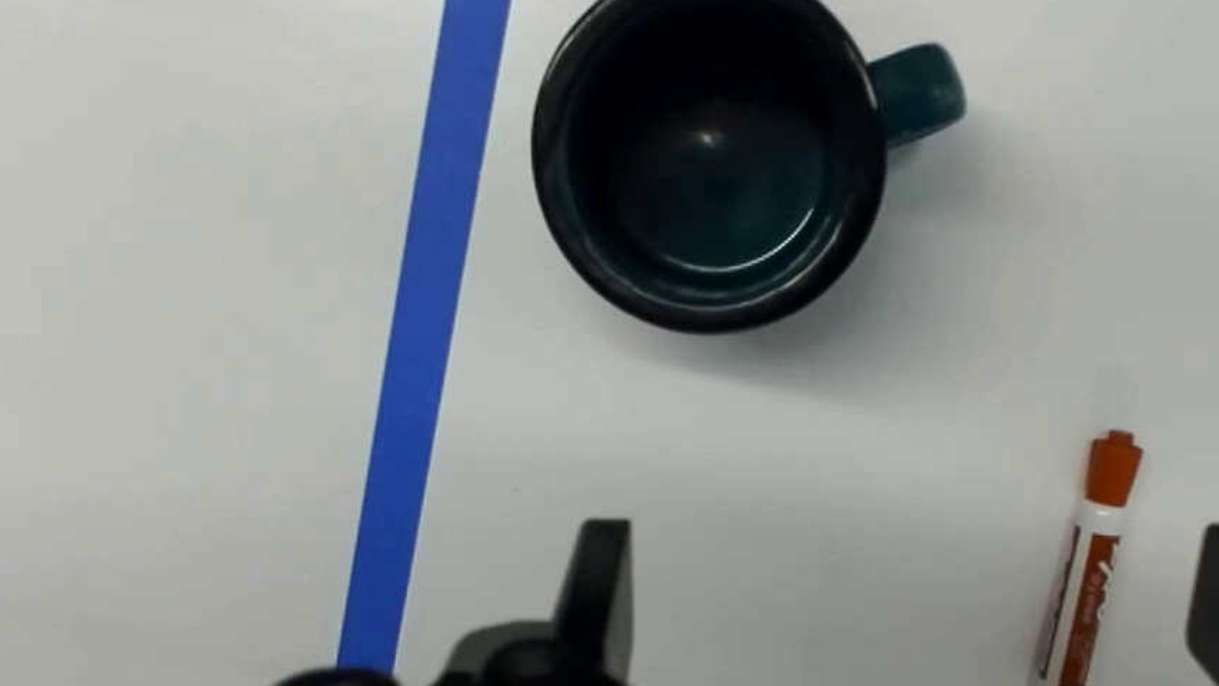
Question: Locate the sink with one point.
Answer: not in frame

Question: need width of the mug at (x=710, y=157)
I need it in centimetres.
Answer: 10.4

